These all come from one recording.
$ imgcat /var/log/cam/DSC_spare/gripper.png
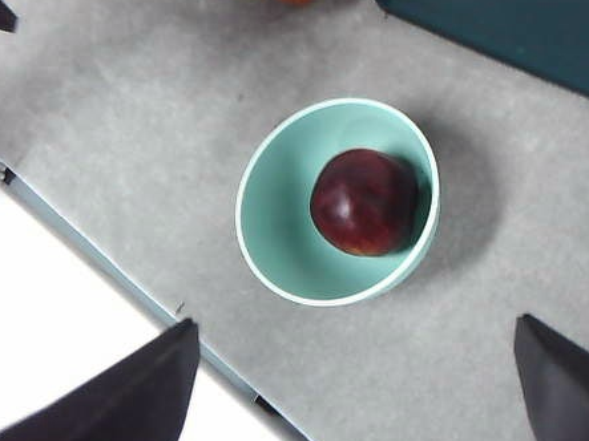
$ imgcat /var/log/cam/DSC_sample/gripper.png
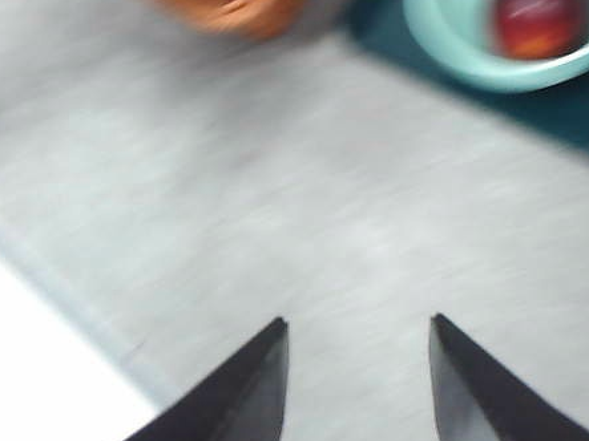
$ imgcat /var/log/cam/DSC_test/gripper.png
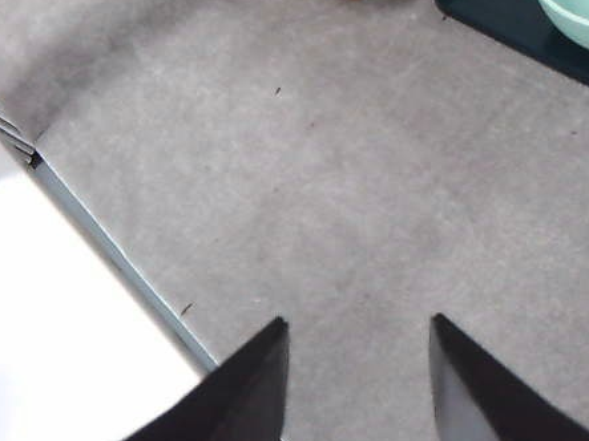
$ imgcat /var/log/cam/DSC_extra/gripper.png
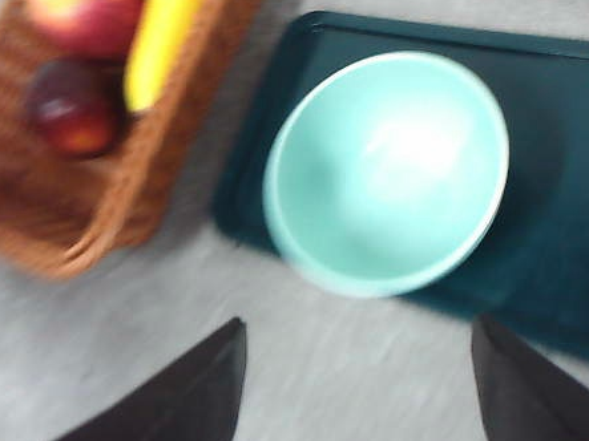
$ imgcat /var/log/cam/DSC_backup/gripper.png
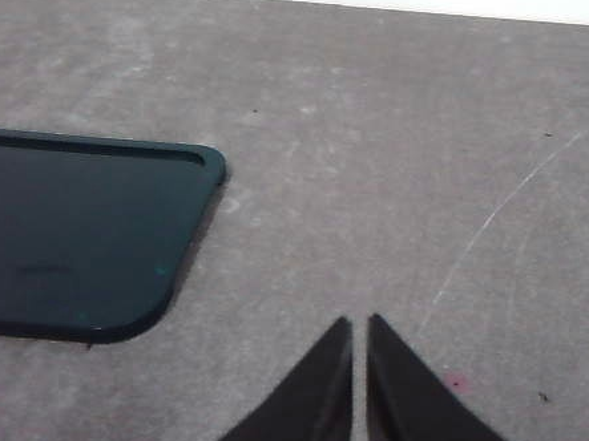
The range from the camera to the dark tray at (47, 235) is 32.7cm.
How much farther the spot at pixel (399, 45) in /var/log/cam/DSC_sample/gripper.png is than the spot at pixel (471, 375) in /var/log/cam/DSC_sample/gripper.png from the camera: 30.2cm.
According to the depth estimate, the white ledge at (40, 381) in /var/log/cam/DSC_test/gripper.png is 41.2cm from the camera.
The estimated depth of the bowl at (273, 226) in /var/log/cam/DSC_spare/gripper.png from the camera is 35.8cm.
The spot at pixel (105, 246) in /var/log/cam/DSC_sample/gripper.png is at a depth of 43.4cm.
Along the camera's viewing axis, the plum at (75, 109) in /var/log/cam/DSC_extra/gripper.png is 39.1cm out.
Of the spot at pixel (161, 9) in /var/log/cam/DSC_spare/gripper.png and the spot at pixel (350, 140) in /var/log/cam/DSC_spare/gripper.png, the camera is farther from the spot at pixel (161, 9) in /var/log/cam/DSC_spare/gripper.png.
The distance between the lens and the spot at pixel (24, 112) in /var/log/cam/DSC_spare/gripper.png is 55.1cm.
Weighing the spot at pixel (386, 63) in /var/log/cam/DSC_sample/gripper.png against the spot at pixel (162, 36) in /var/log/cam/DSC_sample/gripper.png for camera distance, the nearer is the spot at pixel (386, 63) in /var/log/cam/DSC_sample/gripper.png.
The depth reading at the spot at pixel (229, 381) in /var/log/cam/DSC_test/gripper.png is 9.6cm.
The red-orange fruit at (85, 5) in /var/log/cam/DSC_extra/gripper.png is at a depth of 39.9cm.
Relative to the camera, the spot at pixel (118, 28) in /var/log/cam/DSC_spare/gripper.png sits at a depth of 53.1cm.
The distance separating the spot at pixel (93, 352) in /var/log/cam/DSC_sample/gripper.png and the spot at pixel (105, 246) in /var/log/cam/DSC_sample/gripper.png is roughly 7.2cm.
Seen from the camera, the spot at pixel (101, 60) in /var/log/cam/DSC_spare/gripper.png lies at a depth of 52.8cm.
